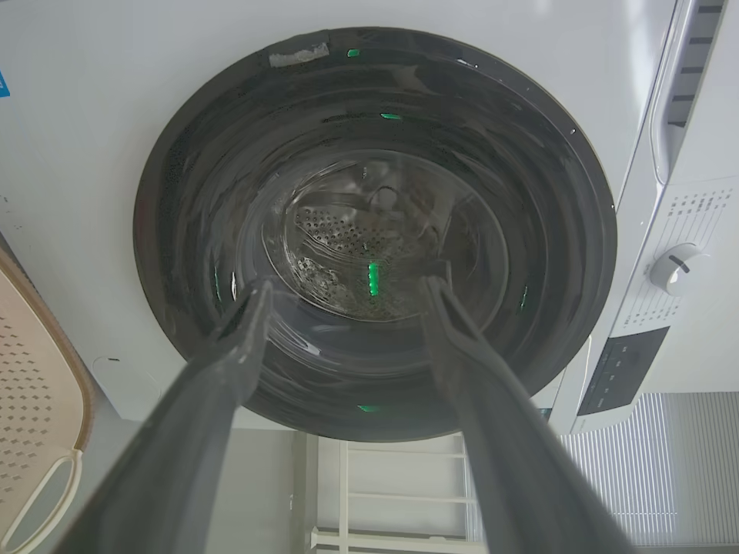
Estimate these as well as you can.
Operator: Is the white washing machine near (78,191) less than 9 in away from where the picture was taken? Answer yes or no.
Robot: No.
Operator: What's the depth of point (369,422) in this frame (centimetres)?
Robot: 51 cm.
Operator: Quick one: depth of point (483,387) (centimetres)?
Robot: 7 cm.
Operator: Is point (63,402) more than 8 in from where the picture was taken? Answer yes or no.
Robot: Yes.
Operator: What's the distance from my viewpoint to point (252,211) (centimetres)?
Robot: 38 cm.
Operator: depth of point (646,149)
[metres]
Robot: 0.36 m.
